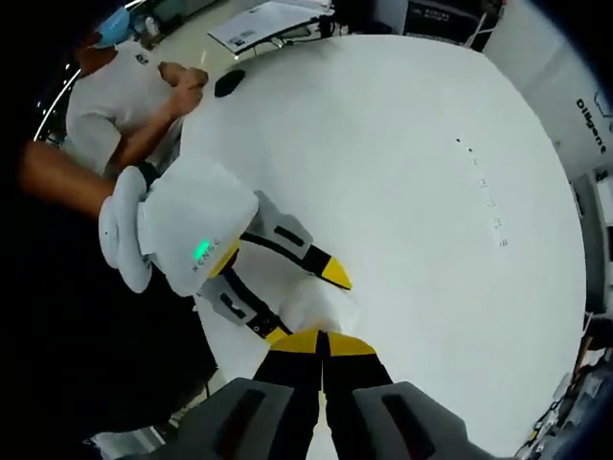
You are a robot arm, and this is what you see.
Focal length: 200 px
1. Who is nearer to the camera, the spot at pixel (x=243, y=143) or the spot at pixel (x=357, y=332)?
the spot at pixel (x=357, y=332)
2. depth from camera for the spot at pixel (x=316, y=102)
Give it in cm.
about 36.1 centimeters
3. Report the depth value at the spot at pixel (x=382, y=111). Give it in cm.
about 34.6 centimeters
4. Find the distance between the spot at pixel (x=358, y=155) and the camera. Give it in cm.
about 33.4 centimeters
